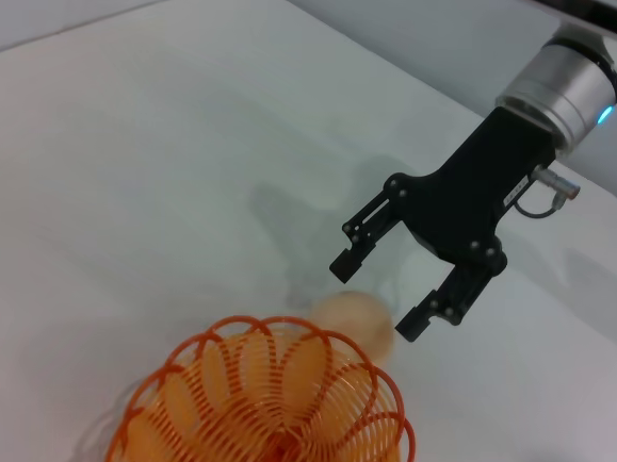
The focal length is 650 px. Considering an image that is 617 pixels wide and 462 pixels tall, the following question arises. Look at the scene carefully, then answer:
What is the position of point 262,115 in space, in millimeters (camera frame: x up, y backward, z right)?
(113, -630, -45)

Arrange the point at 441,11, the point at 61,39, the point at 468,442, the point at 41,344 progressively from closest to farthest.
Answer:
the point at 41,344 → the point at 468,442 → the point at 61,39 → the point at 441,11

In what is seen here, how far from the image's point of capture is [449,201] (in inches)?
14.75

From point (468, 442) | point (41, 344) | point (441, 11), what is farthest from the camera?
point (441, 11)

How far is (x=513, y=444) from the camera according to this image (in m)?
0.442

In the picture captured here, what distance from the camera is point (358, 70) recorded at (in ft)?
2.685

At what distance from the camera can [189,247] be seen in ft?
1.469

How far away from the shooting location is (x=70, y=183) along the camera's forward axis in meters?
0.445

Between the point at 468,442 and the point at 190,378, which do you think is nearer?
the point at 190,378

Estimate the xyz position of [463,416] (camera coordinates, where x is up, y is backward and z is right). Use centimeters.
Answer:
(-12.5, -44.1, 10.4)

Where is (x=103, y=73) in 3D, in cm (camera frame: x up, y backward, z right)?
(13.7, -56.4, -17.8)

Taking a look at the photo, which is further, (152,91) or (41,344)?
(152,91)

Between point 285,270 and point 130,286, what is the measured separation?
11.9cm

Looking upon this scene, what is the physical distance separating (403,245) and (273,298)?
16.4 cm

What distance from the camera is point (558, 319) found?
58.4cm

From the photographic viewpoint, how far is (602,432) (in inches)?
19.41

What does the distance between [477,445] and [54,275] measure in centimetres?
28.7

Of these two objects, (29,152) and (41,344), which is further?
(29,152)

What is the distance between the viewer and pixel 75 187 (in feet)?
1.456

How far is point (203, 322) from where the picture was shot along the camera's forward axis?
0.403m

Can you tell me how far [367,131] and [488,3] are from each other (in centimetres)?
24.3

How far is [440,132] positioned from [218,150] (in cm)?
33.2

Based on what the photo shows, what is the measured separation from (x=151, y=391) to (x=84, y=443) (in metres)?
0.046
